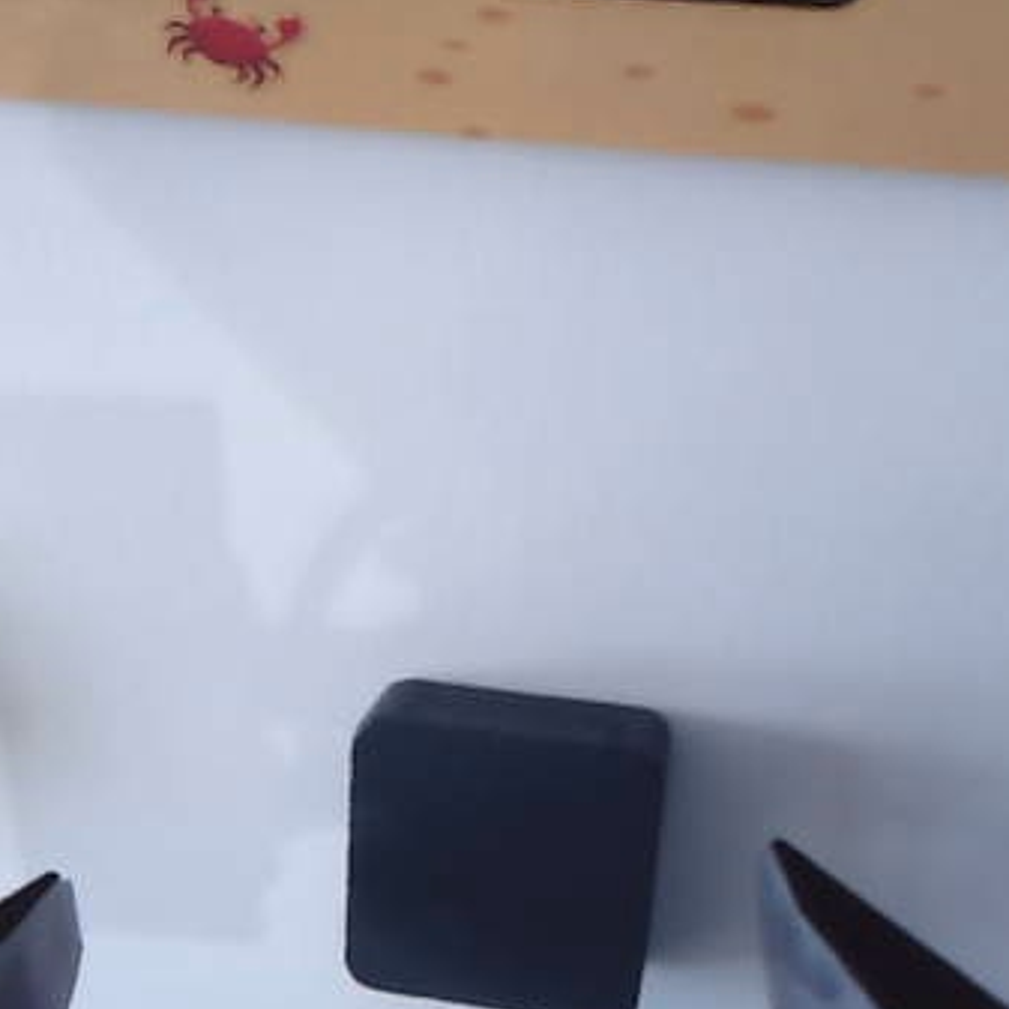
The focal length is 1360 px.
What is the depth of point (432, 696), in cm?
14.0
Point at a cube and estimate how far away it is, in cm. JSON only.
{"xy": [501, 848], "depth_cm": 13.5}
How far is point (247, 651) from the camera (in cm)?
14.6
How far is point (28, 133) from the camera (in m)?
0.131
